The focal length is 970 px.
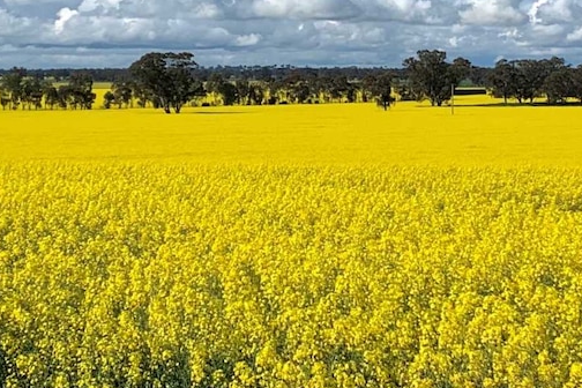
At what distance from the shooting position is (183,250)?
12468 mm

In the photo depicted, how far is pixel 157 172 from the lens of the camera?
26063 mm

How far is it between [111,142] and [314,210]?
28.1 metres

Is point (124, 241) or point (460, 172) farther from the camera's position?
point (460, 172)

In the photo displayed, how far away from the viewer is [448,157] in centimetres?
3308

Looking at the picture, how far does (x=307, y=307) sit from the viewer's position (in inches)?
367

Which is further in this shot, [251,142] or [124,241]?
[251,142]

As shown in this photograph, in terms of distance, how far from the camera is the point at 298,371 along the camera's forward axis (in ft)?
22.2

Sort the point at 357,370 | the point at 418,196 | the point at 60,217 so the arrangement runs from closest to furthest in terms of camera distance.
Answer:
the point at 357,370 < the point at 60,217 < the point at 418,196

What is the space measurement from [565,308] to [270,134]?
40939mm

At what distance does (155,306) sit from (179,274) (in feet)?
5.95

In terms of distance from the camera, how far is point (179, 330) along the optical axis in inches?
327

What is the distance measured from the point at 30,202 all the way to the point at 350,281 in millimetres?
10297

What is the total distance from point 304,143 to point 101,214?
24774mm

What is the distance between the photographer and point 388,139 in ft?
146

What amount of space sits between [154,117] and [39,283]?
6345 cm

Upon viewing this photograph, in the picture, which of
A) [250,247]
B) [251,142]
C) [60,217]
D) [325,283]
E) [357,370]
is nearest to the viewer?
[357,370]

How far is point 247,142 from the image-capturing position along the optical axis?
43.0 meters

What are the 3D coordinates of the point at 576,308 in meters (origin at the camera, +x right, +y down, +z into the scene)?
(2.57, 1.03, 8.77)

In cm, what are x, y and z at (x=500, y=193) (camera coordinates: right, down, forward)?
(466, -2, 2160)

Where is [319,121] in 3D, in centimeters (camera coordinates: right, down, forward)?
(191, -489, 6538)

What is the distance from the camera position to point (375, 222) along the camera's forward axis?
16.1 metres

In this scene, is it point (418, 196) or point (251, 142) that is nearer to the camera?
point (418, 196)
